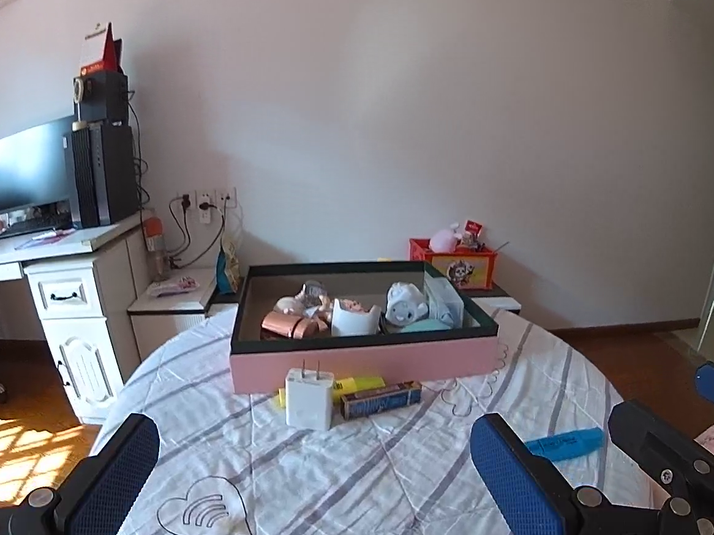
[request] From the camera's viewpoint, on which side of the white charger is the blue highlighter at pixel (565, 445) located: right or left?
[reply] Right
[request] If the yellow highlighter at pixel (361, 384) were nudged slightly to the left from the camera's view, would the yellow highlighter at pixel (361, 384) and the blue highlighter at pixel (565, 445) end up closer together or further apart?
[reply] Further apart
